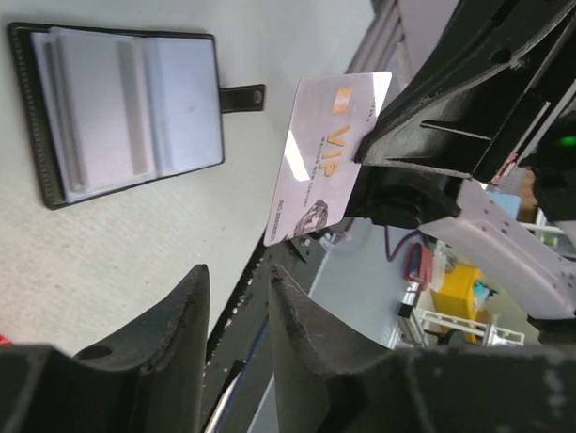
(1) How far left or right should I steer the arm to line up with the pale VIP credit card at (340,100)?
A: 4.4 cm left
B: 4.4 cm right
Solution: B
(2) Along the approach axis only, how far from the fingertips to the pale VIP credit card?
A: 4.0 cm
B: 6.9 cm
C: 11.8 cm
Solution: B
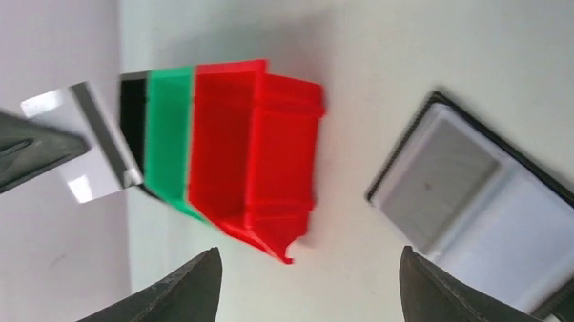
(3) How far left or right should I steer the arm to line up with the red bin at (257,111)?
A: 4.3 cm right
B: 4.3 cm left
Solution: B
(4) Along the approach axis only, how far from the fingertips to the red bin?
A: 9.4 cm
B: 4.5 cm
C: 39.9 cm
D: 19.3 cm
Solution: D
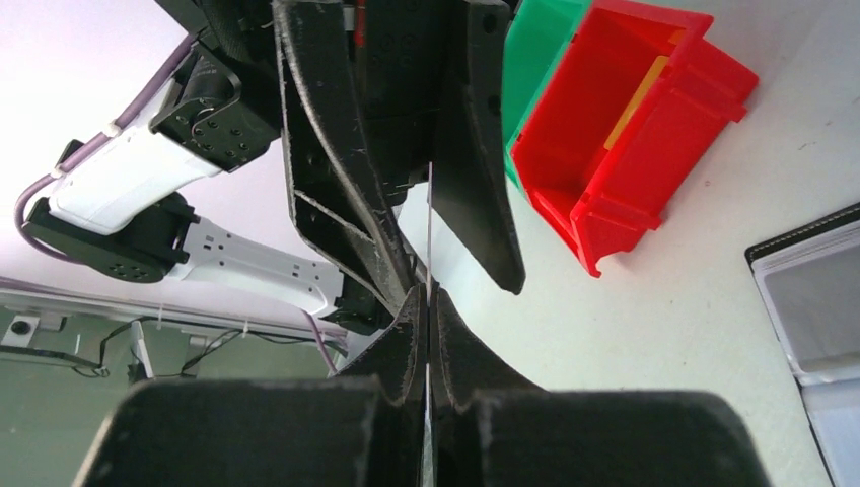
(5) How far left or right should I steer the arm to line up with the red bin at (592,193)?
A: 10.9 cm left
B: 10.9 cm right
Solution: B
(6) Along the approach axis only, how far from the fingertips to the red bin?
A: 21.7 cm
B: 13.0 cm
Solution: B
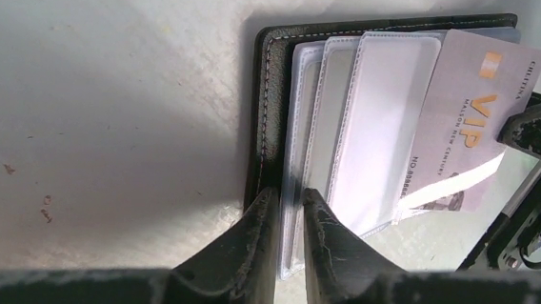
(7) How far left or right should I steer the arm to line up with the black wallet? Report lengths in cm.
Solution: 0.3 cm left
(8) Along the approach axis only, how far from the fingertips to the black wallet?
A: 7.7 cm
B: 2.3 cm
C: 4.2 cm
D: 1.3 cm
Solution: B
